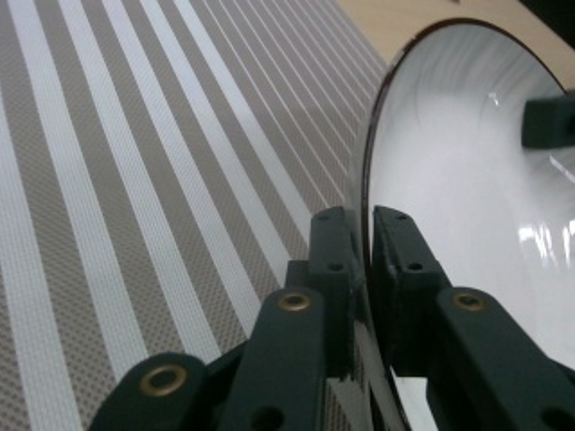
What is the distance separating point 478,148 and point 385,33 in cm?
23.4

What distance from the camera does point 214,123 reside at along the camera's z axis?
0.21 metres

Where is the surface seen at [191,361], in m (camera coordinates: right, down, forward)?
(-0.015, 0.023, 0.062)

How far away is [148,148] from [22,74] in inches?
2.61

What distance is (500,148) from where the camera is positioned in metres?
0.18

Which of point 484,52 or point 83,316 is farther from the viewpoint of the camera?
point 484,52

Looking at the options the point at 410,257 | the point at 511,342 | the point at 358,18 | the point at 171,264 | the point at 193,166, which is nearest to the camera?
the point at 511,342

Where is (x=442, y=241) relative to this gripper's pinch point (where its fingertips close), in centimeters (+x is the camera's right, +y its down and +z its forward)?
(4.8, 0.4, 5.3)

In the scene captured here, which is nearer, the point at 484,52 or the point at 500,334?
the point at 500,334

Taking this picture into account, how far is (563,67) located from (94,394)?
0.66 metres

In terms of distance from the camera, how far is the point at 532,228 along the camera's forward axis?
19.1 centimetres

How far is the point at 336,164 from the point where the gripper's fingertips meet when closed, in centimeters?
12.4

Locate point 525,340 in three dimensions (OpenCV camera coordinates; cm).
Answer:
(3.7, 1.9, 5.7)

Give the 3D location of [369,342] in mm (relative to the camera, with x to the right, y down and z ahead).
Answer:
(17, 26, 79)

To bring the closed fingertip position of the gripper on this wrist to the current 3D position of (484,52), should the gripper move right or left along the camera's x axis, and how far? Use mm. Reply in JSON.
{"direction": "right", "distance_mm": 66}

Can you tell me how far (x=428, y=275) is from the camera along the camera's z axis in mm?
73

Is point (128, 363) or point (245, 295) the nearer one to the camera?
point (128, 363)

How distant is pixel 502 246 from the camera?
183 mm

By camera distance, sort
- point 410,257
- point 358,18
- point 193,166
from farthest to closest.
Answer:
point 358,18 → point 193,166 → point 410,257

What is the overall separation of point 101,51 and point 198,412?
0.22 m

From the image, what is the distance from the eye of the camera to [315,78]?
27.5 cm

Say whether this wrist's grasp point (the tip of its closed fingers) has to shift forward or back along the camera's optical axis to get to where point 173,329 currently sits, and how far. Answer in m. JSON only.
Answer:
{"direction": "forward", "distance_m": 0.034}

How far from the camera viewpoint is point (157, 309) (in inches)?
5.84

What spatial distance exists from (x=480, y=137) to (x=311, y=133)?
9.8cm

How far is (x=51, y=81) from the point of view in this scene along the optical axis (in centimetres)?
19.4

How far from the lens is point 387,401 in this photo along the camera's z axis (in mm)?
72
